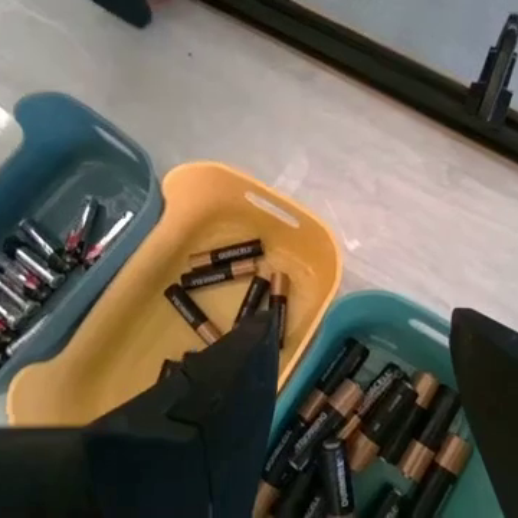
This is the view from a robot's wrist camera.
Operator: To the gripper's fingertips, which is closer: the slate-blue tray seen at (22,281) or the green tray seen at (366,417)?
A) the slate-blue tray
B) the green tray
Robot: B
Operator: In reach or out of reach: with a 7 cm straight-line reach from the fingertips, is the orange tray seen at (223,281) within reach?
A) No
B) Yes
Robot: A
